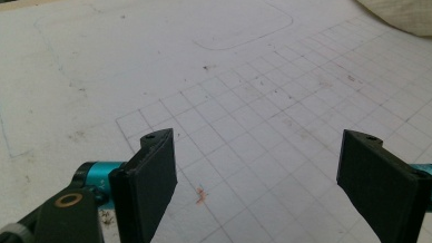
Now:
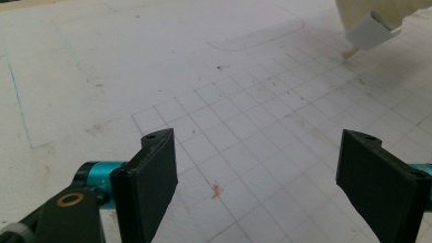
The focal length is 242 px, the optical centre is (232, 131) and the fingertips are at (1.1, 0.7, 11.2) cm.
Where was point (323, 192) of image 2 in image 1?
[310, 193]
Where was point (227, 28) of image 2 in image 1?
[215, 26]
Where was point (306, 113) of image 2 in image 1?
[294, 111]
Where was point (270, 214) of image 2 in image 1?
[255, 218]
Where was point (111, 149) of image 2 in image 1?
[94, 156]
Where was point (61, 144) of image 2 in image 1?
[42, 152]
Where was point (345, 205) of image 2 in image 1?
[333, 206]
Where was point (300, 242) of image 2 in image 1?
out of view
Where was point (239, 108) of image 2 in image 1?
[226, 109]
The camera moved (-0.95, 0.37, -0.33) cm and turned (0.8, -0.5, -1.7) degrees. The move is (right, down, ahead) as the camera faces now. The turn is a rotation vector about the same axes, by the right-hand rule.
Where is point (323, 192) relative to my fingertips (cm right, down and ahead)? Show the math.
Match in image 1: (310, 193)
Lens distortion: small
With the camera's turn undone = (310, 193) rotated by (-0.8, 0.5, 1.7) degrees = (311, 199)
Disparity in x = 311 - 323 = -12 px
Pixels from centre = 311 - 232 = 79 px
Depth = (focal length × move right - pixels from centre × move ahead) / disparity = (242 × (-0.95) - 79 × (-0.33)) / (-12) = (-229.9 - (-26.07)) / (-12) = -203.83 / (-12) = 17.0 cm
Right of the camera = (x - centre x) × depth / focal length = (323 - 232) × 17.0 / 242 = 6.4 cm
Down from the camera = (y - centre y) × depth / focal length = (192 - 131) × 17.0 / 242 = 4.3 cm
From the fingertips = (right, down, depth) - fingertips = (6.4, 4.3, 17.0) - (1.1, 0.7, 11.2) = (5.3, 3.6, 5.8) cm
Would closing now pinch that exact spot? no
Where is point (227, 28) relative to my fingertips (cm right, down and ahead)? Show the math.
Match in image 1: (215, 26)
Lens distortion: small
With the camera's turn undone = (215, 26) rotated by (-0.8, 0.5, 1.7) degrees = (220, 30)
Disparity in x = 220 - 227 = -7 px, too small to triangulate
Depth by eye ≈ 30.8 cm
Right of the camera = (x - centre x) × depth / focal length = (227 - 232) × 30.8 / 242 = -0.6 cm
Down from the camera = (y - centre y) × depth / focal length = (28 - 131) × 30.8 / 242 = -13.1 cm
From the fingertips = (right, down, depth) - fingertips = (-0.6, -13.1, 30.8) - (1.1, 0.7, 11.2) = (-1.7, -13.8, 19.6) cm
Would closing now pinch that exact spot? no
